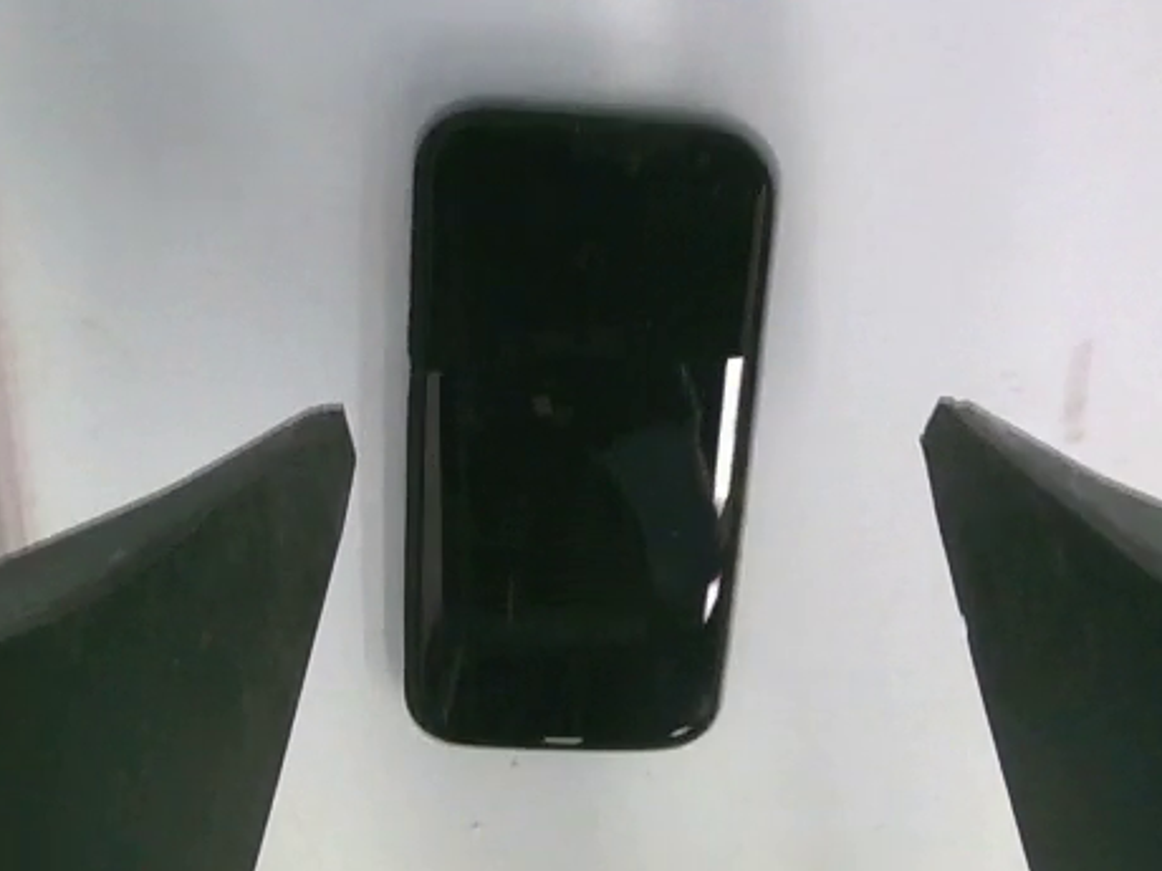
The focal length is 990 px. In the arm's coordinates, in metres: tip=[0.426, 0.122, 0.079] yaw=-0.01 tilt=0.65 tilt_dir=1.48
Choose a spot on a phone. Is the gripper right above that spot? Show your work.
Phone: pixel (587, 243)
Spot straight below the gripper: (629, 333)
Offset right in the image ≈ -0.008 m
Offset up in the image ≈ 0.020 m
Image right, in the arm's axes = (cos(yaw), sin(yaw)) = (cos(-0.01), sin(-0.01)) = (1.000, -0.010)
Image up, in the arm's axes = (-sin(yaw), cos(yaw)) = (0.010, 1.000)
Move = offset right × image right + offset up × image up = -0.008 × (1.000, -0.010) + 0.020 × (0.010, 1.000) = (-0.008, 0.020) m
Goal = tip + move = (0.426, 0.122) + (-0.008, 0.020) = (0.418, 0.142) m
Distance to move = √((-0.008)² + 0.020²) = 0.022 m
Lined up (within 0.02 m)? 0.022 ≥ 0.02, so no
